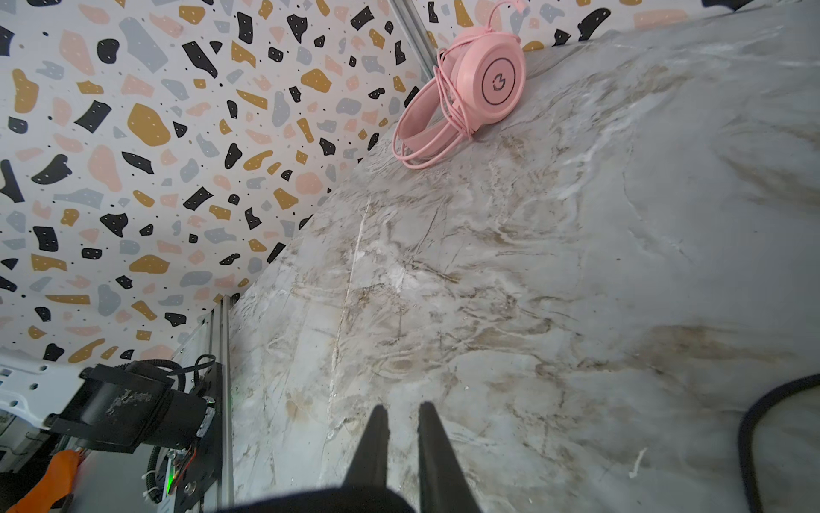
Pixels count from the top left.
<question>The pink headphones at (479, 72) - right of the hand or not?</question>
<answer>Yep.</answer>
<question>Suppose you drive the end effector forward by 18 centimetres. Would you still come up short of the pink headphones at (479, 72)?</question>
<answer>Yep.</answer>
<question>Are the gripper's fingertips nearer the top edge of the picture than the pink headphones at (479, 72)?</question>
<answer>Nope.</answer>
